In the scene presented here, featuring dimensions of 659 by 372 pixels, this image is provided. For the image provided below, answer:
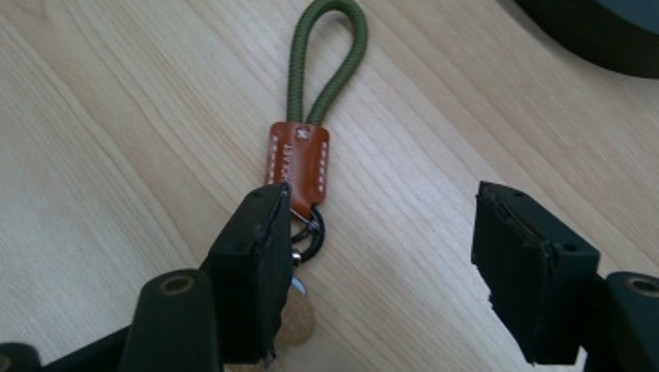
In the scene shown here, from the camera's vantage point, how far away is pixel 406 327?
16.1cm

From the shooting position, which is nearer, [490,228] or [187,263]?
[490,228]

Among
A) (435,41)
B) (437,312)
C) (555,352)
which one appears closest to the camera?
(555,352)

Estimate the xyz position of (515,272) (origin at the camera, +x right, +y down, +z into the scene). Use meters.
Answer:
(0.037, 0.017, 0.077)

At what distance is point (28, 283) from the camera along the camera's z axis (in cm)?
16.7

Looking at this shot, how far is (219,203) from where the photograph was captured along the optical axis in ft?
0.566

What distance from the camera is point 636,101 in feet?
0.586

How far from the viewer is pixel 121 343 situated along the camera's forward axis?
0.065 meters

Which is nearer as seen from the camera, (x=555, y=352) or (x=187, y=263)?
(x=555, y=352)

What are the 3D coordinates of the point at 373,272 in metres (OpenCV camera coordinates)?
(0.019, 0.036, 0.165)

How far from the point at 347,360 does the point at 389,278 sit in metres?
0.037

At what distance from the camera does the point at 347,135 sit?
6.99 inches

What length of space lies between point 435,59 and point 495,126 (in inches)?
1.66

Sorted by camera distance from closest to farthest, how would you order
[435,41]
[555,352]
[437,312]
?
[555,352] < [437,312] < [435,41]

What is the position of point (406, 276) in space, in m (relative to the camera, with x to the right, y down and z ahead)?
(0.032, 0.038, 0.165)

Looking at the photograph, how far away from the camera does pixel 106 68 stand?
186 millimetres

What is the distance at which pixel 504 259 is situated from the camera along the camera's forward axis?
0.082 metres

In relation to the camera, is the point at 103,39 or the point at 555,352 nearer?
the point at 555,352

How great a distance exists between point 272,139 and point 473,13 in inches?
4.56

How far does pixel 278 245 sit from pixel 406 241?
9.6 centimetres

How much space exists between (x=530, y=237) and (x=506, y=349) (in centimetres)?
10.8

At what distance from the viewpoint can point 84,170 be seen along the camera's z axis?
0.579 feet

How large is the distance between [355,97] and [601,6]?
109 mm
